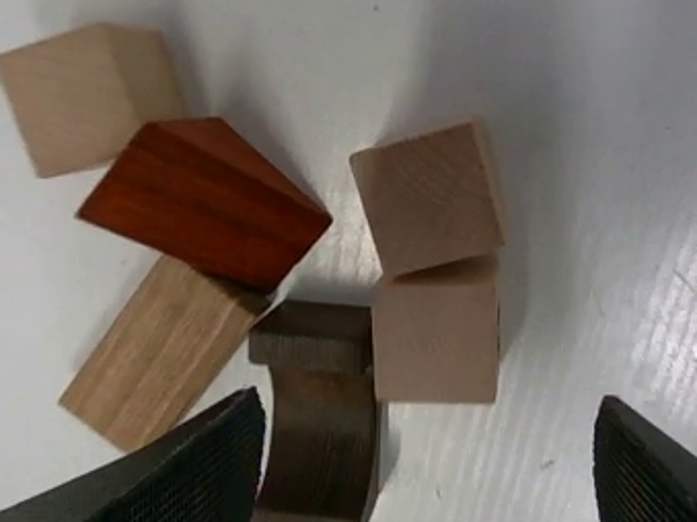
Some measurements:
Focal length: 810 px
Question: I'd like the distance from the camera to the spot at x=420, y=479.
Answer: 23.2 cm or so.

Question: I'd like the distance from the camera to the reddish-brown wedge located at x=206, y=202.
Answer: 20.2 cm or so.

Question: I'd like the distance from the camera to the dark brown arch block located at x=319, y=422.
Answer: 22.4 cm or so.

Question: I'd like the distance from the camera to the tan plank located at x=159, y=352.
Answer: 22.6 cm or so.

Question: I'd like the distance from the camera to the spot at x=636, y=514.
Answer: 10.6 cm or so.

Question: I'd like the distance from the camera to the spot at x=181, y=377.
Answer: 22.6 cm or so.

